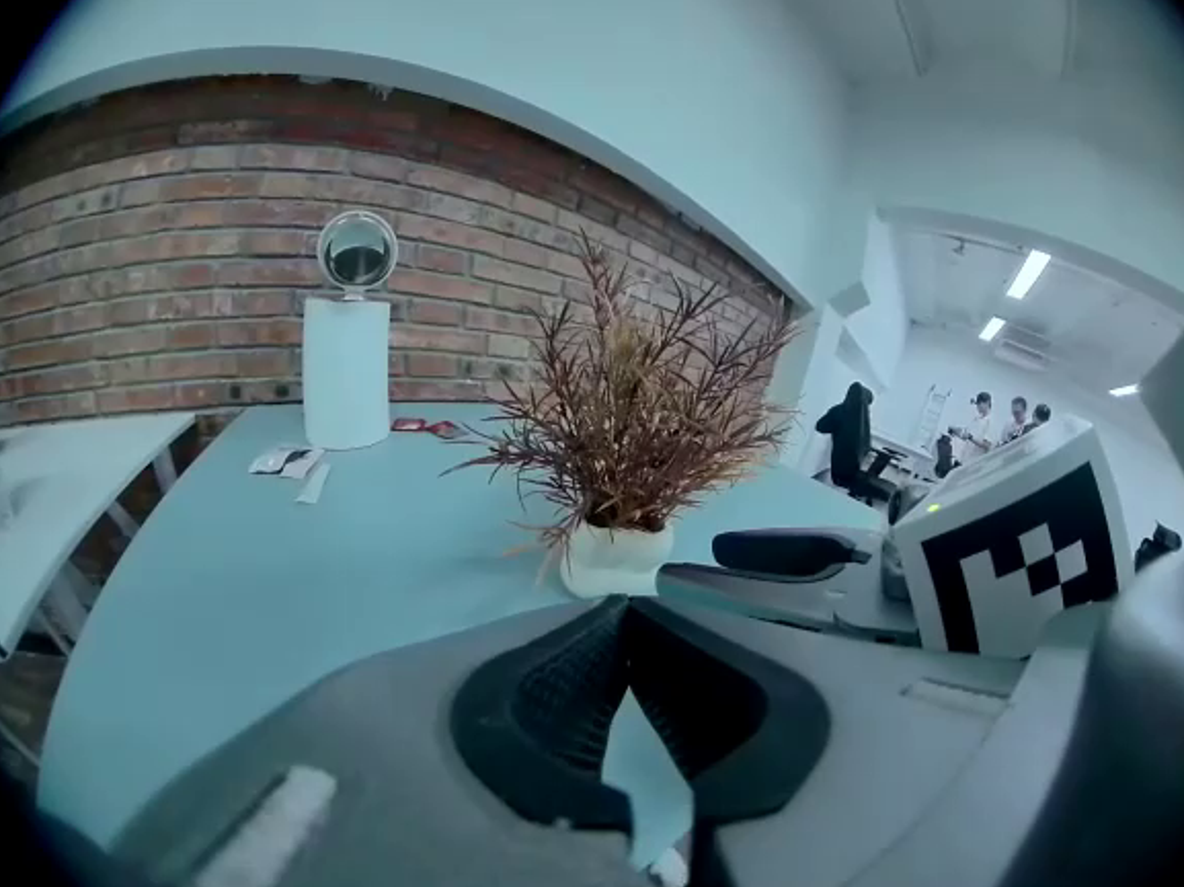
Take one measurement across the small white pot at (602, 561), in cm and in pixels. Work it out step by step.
True size ≈ 8.6 cm
Opposite edges: (561, 560), (665, 560)
Apparent size = 665 - 561 = 104 px
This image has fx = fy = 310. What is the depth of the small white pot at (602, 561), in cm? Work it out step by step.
Distance from the camera = focal length * true size / apparent size = 310 * 8.6 / 104 = 25.6 cm
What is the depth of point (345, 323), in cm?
31.6
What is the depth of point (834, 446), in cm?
207.5
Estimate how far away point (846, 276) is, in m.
1.241
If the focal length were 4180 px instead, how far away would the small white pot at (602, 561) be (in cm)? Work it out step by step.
Distance from the camera = focal length * true size / apparent size = 4180 * 8.6 / 104 = 345.7 cm
